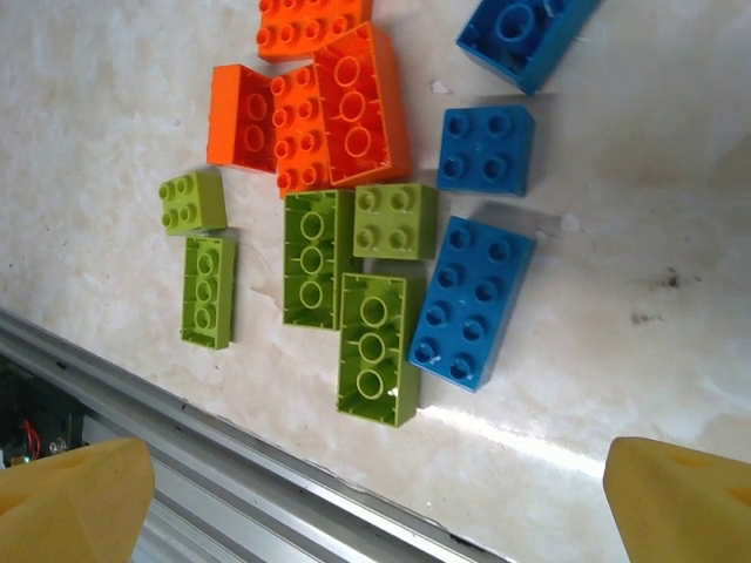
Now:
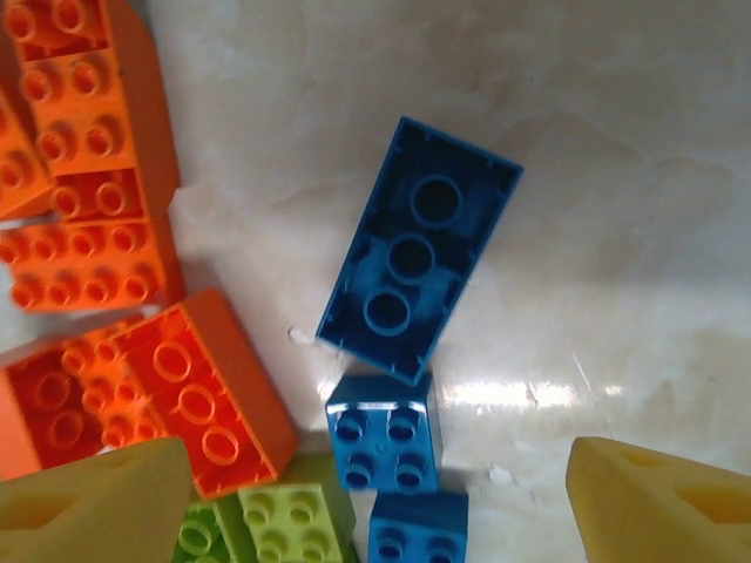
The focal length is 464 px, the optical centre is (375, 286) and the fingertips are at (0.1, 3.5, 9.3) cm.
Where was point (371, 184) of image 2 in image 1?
out of view
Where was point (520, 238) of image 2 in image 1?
out of view
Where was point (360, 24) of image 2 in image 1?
out of view
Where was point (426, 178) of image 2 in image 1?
out of view
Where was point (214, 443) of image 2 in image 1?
[354, 138]
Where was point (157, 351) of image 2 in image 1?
[339, 63]
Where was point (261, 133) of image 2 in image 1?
out of view
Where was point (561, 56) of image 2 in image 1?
out of view
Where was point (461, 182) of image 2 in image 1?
out of view
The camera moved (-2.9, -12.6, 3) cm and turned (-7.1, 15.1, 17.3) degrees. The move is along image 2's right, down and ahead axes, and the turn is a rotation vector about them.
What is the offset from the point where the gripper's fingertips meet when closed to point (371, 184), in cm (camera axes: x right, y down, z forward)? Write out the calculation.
Same point in image 1: out of view, so can't triangulate
Depth ≈ 13.8 cm
Right of the camera = (x - centre x) · depth / focal length = (371 - 375) · 13.8 / 464 = -0.1 cm
Down from the camera = (y - centre y) · depth / focal length = (184 - 286) · 13.8 / 464 = -3.0 cm
Offset = (right, down, depth) - fingertips = (-0.1, -3.0, 13.8) - (0.1, 3.5, 9.3) = (-0.2, -6.5, 4.5) cm
Would closing now pinch that exact spot? no
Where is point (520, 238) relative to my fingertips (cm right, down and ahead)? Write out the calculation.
Same point in image 1: out of view, so can't triangulate
Depth ≈ 13.3 cm
Right of the camera = (x - centre x) · depth / focal length = (520 - 375) · 13.3 / 464 = 4.2 cm
Down from the camera = (y - centre y) · depth / focal length = (238 - 286) · 13.3 / 464 = -1.4 cm
Offset = (right, down, depth) - fingertips = (4.2, -1.4, 13.3) - (0.1, 3.5, 9.3) = (4.1, -4.9, 4.0) cm
Would closing now pinch that exact spot? no
